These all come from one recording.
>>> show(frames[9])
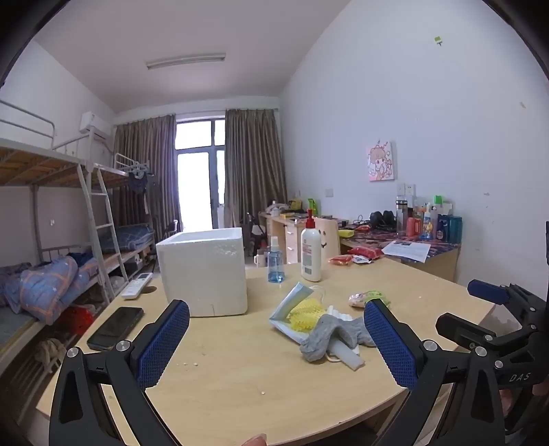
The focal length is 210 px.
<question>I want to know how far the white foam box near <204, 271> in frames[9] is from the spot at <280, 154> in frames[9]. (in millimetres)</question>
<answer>3796 millimeters</answer>
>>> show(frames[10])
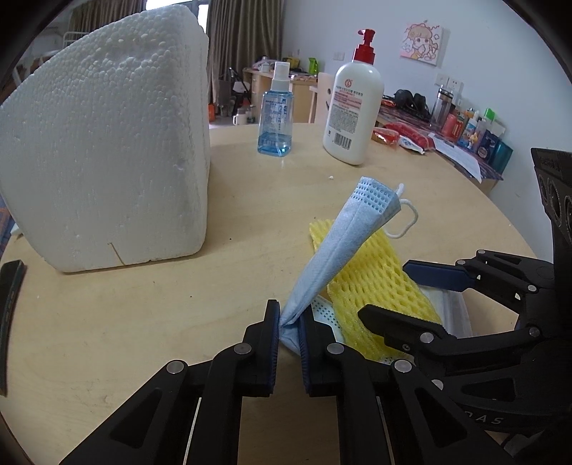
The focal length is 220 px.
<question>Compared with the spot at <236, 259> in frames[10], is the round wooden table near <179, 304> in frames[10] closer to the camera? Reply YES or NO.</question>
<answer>YES</answer>
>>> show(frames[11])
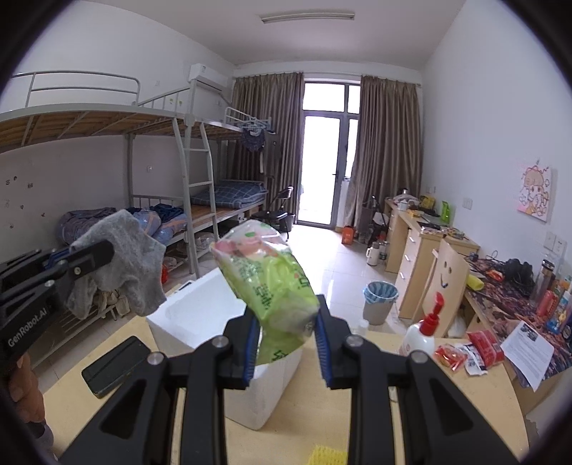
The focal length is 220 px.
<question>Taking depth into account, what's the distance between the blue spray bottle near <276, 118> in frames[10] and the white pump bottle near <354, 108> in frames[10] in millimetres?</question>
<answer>99 millimeters</answer>
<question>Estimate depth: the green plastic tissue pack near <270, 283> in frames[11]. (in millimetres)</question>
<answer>99 millimeters</answer>
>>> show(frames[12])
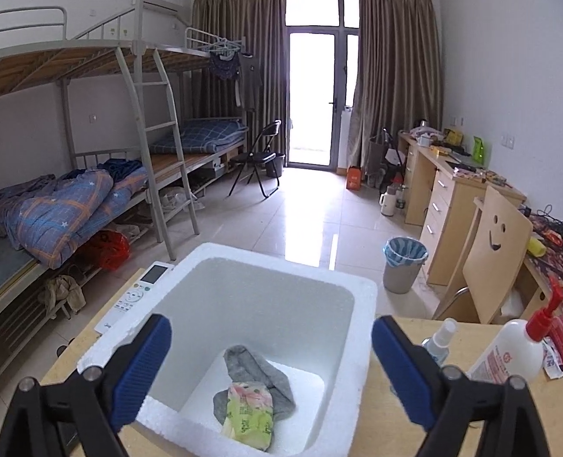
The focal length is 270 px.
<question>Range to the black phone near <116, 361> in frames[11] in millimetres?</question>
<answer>276 millimeters</answer>
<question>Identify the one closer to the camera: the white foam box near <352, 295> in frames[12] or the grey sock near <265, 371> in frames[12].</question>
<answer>The white foam box</answer>
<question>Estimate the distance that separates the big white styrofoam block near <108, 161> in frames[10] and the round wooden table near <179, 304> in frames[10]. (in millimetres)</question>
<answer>98 millimeters</answer>
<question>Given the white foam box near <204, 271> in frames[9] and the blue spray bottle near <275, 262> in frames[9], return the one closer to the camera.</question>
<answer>The white foam box</answer>
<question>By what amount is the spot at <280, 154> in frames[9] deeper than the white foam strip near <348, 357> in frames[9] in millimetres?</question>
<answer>3535 millimeters</answer>
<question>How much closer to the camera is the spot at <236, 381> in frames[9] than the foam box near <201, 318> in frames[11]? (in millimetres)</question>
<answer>82 millimeters</answer>
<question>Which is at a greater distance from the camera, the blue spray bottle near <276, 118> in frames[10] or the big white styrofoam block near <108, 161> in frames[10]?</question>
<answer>The blue spray bottle</answer>
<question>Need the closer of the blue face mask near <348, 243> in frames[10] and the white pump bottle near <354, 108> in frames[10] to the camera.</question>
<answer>The blue face mask</answer>
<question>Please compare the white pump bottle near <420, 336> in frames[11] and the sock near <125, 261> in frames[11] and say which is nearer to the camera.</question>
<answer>The sock</answer>
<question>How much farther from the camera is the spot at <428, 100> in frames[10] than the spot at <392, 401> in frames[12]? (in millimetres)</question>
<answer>586 millimeters</answer>
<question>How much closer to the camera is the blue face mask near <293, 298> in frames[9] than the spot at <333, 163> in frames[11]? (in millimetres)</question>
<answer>3072 millimeters</answer>
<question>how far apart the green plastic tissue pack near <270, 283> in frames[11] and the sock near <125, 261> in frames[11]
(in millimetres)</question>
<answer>131 millimeters</answer>
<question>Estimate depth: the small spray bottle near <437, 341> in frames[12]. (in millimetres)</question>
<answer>217 millimeters</answer>
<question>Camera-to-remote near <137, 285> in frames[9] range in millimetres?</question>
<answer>514 millimeters</answer>
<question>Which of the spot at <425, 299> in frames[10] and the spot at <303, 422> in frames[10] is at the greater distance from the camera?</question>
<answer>The spot at <425, 299> in frames[10]</answer>
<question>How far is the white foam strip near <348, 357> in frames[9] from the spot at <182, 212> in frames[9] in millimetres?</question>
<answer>3923 millimeters</answer>
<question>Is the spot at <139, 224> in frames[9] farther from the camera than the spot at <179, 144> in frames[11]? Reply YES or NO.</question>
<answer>YES</answer>
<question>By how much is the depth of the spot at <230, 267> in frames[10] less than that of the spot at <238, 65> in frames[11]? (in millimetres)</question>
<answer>2955 millimeters</answer>
